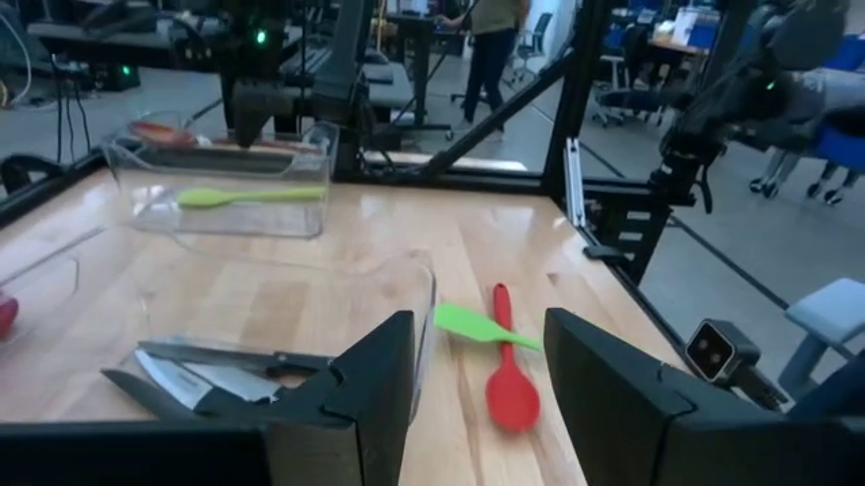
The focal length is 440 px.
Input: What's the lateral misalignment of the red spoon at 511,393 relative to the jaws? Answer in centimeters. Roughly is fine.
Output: 5 centimeters to the right, approximately.
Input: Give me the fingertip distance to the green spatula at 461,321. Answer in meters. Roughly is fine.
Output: About 0.28 meters straight-line.
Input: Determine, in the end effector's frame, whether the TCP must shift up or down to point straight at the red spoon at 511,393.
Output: In the end effector's frame, the vertical direction toward the red spoon at 511,393 is down.
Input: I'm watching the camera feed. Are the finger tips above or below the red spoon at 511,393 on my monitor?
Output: The finger tips appear above the red spoon at 511,393 in the picture.
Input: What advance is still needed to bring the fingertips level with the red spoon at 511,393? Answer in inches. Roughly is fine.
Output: I'd say 7 inches.
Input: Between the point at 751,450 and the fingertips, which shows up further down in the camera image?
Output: In the camera image, the point at 751,450 appears further down.
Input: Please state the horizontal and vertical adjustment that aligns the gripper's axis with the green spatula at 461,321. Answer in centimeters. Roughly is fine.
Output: It's 1 centimeter to the right and 14 centimeters down.
